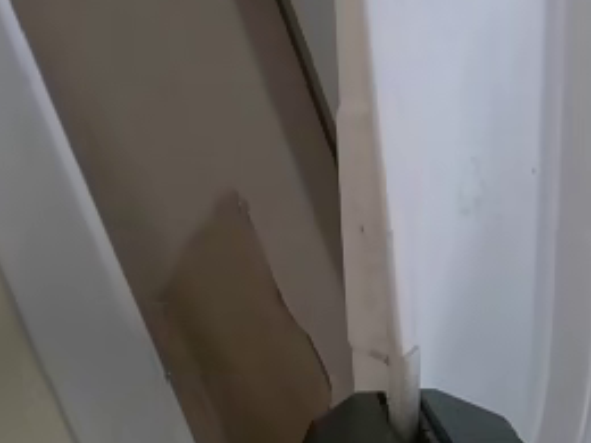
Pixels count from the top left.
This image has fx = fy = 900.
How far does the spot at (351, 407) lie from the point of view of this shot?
87 millimetres
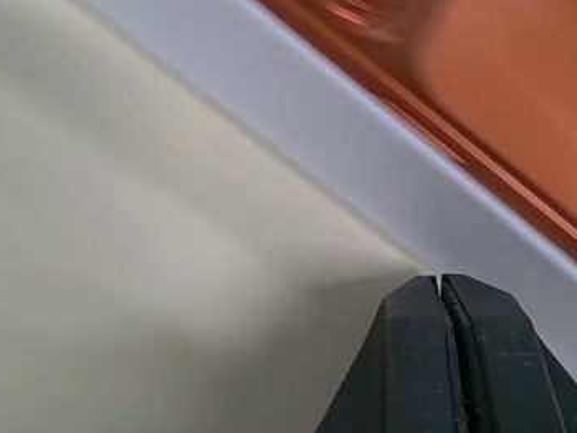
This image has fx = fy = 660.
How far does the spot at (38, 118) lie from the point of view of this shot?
94 millimetres
